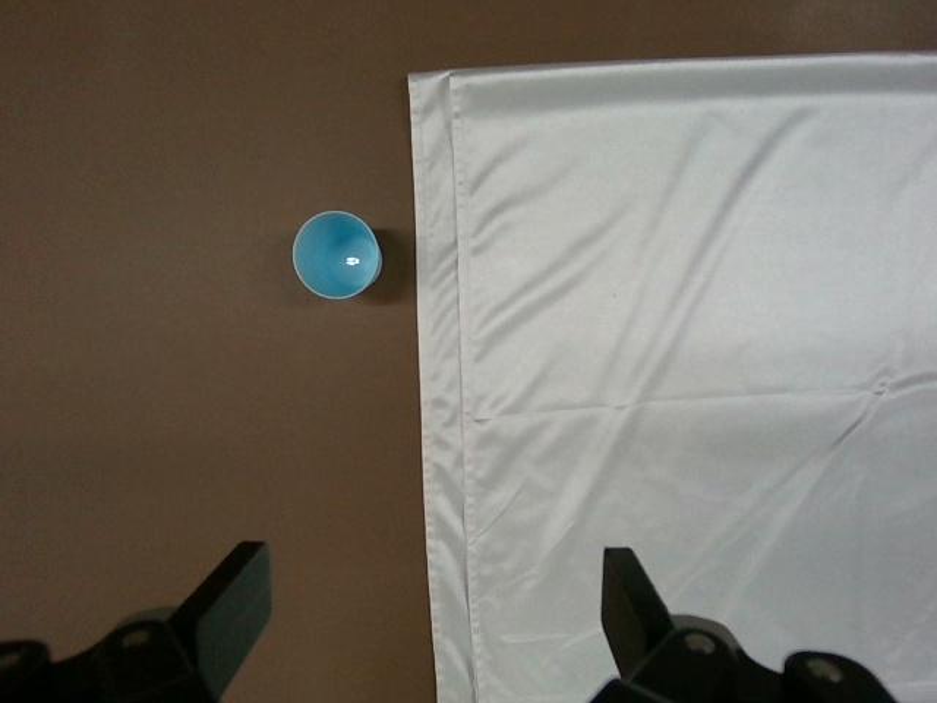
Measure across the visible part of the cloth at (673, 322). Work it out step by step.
True size ~ 57.4 cm
Opposite edges: (673, 61), (675, 610)
Apparent size = sqrt((675 - 673)**2 + (610 - 61)**2) = 549 px
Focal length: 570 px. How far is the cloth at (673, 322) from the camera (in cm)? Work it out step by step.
Distance from the camera = focal length * true size / apparent size = 570 * 57.4 / 549 = 59.6 cm
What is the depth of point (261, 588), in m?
0.15
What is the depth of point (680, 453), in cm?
60.0
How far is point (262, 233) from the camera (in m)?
0.58
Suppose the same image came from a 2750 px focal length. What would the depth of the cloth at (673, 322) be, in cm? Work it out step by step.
Distance from the camera = focal length * true size / apparent size = 2750 * 57.4 / 549 = 287.5 cm
